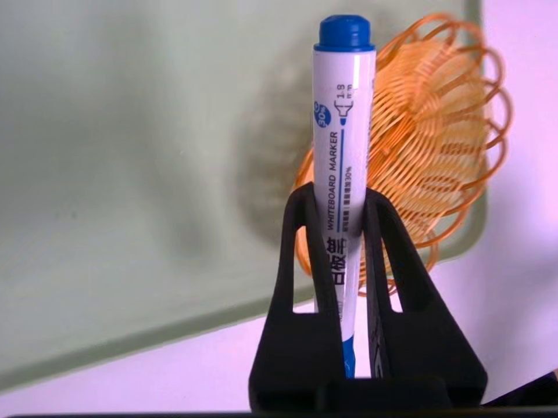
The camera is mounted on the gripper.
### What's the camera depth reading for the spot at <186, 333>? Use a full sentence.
The camera's distance to the spot at <186, 333> comes out to 249 millimeters.

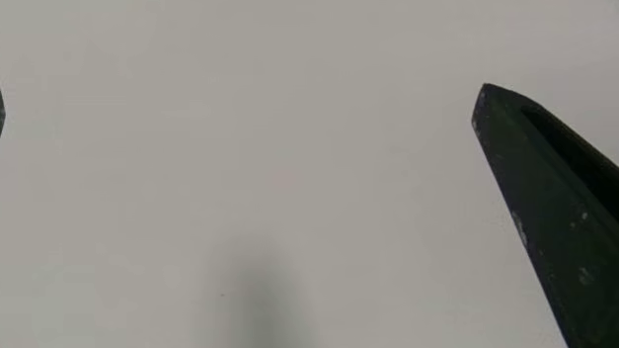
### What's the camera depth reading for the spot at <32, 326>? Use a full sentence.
The camera's distance to the spot at <32, 326> comes out to 184 millimeters.

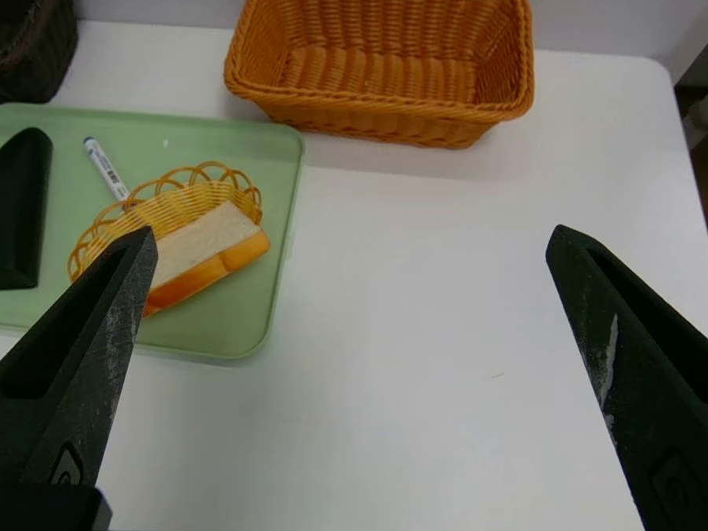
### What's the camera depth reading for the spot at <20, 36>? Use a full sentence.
The camera's distance to the spot at <20, 36> comes out to 484 millimeters.

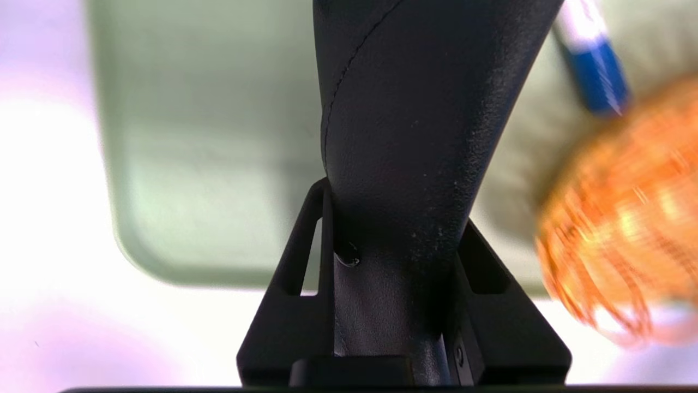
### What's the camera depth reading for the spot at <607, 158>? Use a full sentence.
The camera's distance to the spot at <607, 158> comes out to 184 millimeters.

